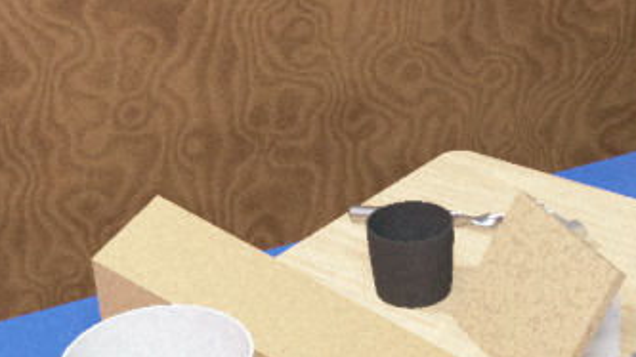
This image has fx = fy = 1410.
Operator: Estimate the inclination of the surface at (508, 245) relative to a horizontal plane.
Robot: 57 deg
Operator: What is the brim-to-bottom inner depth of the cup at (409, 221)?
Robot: 40 millimeters
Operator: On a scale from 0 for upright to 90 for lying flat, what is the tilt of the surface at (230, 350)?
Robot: 4 deg
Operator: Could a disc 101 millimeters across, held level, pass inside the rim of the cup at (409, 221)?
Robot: No
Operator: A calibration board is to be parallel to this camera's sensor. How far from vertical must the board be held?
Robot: 27 deg
